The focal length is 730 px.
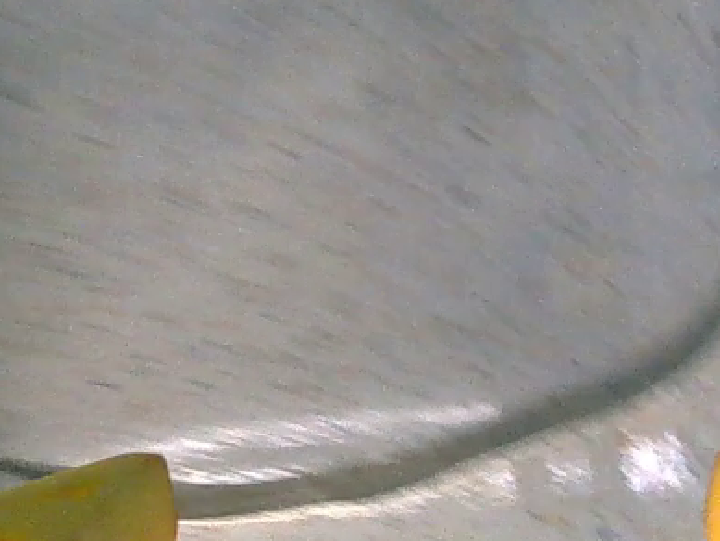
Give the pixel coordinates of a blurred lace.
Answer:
[367,480]

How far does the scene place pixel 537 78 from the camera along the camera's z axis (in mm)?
144

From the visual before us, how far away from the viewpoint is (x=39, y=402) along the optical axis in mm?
180

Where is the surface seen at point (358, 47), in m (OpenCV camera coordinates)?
(0.000, -0.046, 0.147)

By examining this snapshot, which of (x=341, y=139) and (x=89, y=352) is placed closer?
(x=341, y=139)

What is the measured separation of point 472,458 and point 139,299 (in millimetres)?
84

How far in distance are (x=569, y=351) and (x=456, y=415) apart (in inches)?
1.17

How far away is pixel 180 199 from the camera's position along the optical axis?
0.161 m

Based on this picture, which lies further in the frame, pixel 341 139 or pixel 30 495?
pixel 341 139

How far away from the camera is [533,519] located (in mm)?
172

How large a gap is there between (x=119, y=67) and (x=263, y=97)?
0.031 m

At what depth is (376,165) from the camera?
153 mm

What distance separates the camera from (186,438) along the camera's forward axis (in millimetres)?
178

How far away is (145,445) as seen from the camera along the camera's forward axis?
180mm

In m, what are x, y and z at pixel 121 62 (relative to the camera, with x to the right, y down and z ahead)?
(-0.050, -0.044, 0.154)

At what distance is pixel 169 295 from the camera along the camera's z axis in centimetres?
16.8

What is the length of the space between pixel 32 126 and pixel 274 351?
0.234 feet

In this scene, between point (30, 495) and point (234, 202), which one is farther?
point (234, 202)
